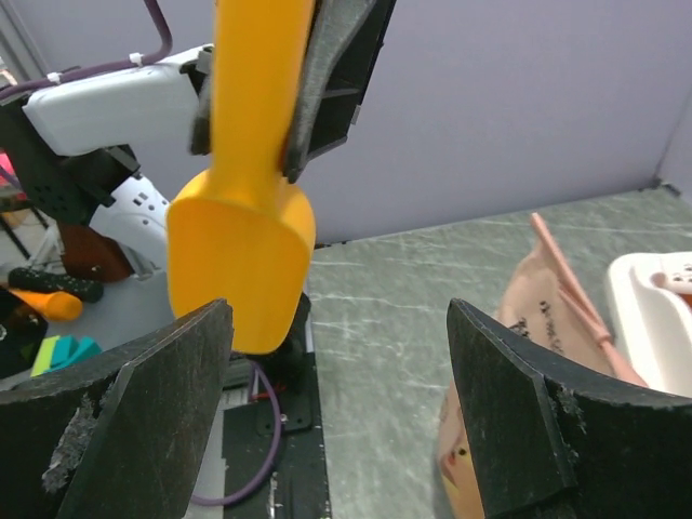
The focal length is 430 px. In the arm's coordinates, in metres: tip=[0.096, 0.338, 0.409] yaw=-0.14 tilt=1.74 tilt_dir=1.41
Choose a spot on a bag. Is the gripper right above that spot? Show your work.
Bag: pixel (546, 307)
Where the gripper would land: below the image
Offset right in the image: about 0.140 m
Offset up in the image: about 0.129 m
Image right, in the arm's axes = (cos(yaw), sin(yaw)) = (cos(-0.14), sin(-0.14)) = (0.990, -0.140)
Image up, in the arm's axes = (-sin(yaw), cos(yaw)) = (0.140, 0.990)
Move = offset right * image right + offset up * image up = 0.140 * (0.990, -0.140) + 0.129 * (0.140, 0.990) = (0.157, 0.108) m
Target = tip + move = (0.096, 0.338) + (0.157, 0.108) = (0.253, 0.446) m
Distance to move = sqrt(0.157^2 + 0.108^2) = 0.191 m
Lined up (within 0.02 m)? 0.191 >= 0.02, so no
